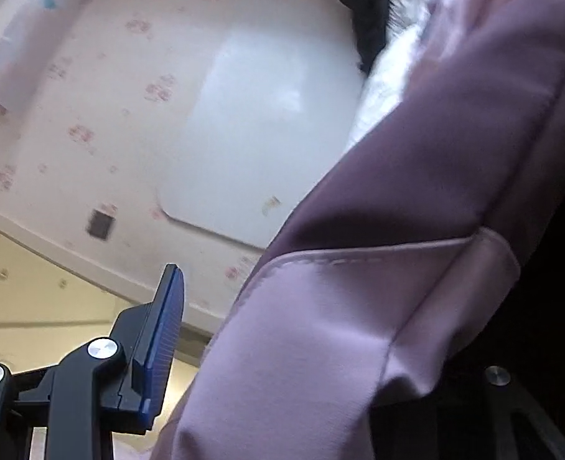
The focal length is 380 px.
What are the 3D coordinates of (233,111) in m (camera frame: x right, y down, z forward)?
(-0.184, -0.447, 1.397)

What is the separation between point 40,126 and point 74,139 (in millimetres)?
239

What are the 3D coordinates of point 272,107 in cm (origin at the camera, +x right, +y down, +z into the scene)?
(-3.1, -45.3, 138.2)

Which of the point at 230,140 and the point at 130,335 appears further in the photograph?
the point at 230,140

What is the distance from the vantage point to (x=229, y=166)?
137.2cm

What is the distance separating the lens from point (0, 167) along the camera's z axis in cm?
146.7

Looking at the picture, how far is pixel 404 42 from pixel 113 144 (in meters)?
1.158

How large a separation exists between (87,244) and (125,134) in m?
0.474

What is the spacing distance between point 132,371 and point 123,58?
1750 mm

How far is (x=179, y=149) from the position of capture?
139.8 cm

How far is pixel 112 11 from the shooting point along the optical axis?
1.532 meters

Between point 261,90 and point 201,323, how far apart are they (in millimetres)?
893

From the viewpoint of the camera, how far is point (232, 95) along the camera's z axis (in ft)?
4.614

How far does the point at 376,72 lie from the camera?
99.7 cm

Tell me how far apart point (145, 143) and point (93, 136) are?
0.870 feet

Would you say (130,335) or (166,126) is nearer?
(130,335)

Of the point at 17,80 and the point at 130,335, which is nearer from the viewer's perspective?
the point at 130,335

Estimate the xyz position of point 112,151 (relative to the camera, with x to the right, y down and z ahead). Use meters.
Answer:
(-0.684, -0.310, 1.425)

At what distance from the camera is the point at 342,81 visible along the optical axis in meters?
1.362

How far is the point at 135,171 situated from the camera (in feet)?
4.607

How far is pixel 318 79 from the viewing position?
1374mm
